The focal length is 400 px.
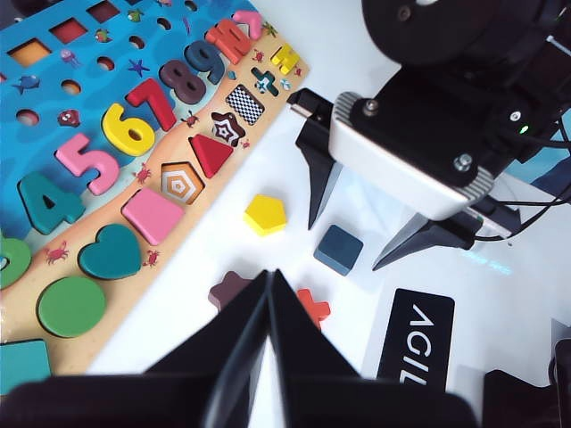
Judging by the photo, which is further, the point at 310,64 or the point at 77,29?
the point at 310,64

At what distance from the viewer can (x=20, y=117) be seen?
0.27 meters

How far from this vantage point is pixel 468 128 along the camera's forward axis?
0.18m

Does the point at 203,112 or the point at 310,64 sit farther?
the point at 310,64

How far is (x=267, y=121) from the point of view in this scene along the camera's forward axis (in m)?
0.41

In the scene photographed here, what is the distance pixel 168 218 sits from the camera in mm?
299

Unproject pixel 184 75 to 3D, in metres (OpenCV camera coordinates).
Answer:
(-0.095, -0.122, 0.355)

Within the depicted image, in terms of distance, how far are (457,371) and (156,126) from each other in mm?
339

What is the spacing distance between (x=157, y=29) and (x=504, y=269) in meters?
0.44

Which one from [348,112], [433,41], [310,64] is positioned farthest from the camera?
[310,64]

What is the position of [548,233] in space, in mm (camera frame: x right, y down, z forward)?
(331, 24, 528)

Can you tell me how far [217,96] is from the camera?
1.244 feet

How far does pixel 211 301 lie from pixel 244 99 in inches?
8.11

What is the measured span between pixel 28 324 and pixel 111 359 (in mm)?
52

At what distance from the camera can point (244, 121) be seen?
390 millimetres

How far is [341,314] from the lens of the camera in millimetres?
326

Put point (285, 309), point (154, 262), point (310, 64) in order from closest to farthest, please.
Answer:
point (285, 309), point (154, 262), point (310, 64)

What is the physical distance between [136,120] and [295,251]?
0.16m

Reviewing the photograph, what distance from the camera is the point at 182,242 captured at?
12.15 inches

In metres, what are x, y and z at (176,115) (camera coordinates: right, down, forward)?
(-0.099, -0.084, 0.343)

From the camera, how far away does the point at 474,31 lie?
139mm

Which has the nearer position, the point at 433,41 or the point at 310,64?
the point at 433,41

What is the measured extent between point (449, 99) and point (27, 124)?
26.4 cm
